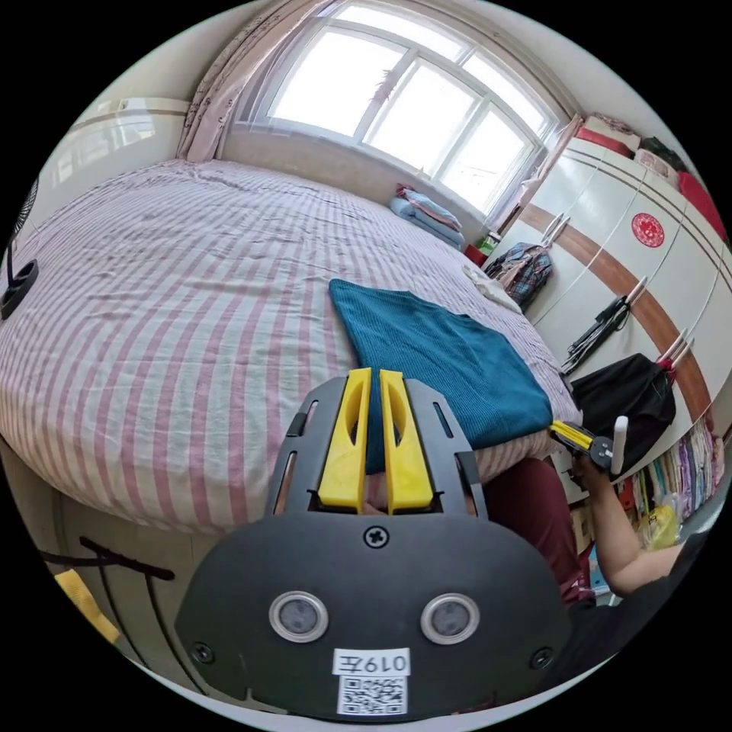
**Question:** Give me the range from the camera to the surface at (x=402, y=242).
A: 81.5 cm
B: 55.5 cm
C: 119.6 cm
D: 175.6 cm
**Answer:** C

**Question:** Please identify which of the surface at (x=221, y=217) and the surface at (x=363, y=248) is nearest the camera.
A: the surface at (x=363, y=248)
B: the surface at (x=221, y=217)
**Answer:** B

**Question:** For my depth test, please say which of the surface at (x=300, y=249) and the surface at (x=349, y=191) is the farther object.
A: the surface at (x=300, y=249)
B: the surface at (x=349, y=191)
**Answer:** B

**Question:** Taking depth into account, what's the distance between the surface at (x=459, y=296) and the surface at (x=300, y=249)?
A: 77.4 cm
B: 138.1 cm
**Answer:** A

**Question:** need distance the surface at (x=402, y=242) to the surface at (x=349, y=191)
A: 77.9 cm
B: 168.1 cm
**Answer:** B

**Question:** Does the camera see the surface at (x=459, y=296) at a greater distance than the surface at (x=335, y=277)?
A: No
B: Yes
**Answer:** B

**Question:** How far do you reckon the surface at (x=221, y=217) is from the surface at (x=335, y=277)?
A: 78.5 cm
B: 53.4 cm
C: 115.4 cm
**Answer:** B

